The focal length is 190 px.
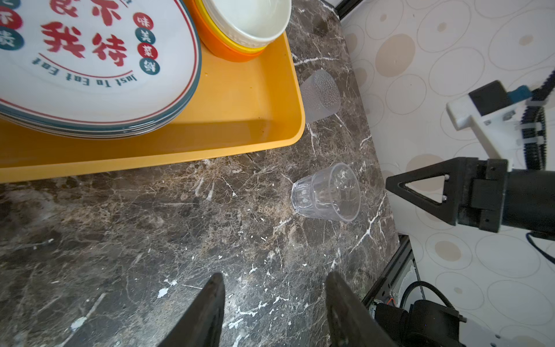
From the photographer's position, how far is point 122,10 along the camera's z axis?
7.92 inches

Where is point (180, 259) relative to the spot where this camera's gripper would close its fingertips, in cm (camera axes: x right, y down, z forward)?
(-10.7, 4.0, 12.8)

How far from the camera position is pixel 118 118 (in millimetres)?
173

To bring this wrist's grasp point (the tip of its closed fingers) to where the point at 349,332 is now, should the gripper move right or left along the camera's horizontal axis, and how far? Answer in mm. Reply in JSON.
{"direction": "right", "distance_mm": 27}

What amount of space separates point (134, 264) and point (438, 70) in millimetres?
742

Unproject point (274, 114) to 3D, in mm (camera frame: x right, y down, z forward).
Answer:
(-1, -93, 329)

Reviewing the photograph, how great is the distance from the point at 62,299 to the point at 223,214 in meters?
0.156

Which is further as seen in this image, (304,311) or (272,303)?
(304,311)

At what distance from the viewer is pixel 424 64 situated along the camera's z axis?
533 millimetres

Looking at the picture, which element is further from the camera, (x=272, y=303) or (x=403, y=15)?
(x=403, y=15)

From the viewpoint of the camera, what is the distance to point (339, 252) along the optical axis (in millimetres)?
405

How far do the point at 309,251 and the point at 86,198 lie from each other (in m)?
0.312

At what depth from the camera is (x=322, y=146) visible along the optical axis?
43.0cm

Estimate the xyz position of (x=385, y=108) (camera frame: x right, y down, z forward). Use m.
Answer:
(0.353, -0.195, 0.620)

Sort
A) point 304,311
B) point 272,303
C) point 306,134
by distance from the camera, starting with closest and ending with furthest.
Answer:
point 272,303 → point 304,311 → point 306,134

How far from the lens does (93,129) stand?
158 millimetres

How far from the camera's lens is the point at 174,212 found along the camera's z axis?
22.7 cm

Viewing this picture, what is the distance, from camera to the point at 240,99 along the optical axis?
0.308 m

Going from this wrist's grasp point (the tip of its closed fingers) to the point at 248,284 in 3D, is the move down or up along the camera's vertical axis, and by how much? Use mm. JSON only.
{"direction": "down", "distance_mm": 92}

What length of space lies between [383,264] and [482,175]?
394 millimetres

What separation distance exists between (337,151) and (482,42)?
411 millimetres

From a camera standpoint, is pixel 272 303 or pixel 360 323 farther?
pixel 272 303

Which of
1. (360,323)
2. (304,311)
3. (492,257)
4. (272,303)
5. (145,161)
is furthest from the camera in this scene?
(492,257)

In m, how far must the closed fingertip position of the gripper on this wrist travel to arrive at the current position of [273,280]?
0.223

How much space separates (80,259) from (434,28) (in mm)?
800

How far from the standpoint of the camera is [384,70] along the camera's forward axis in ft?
1.977

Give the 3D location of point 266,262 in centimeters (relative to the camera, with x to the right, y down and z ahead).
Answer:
(-1.2, 12.4, 29.2)
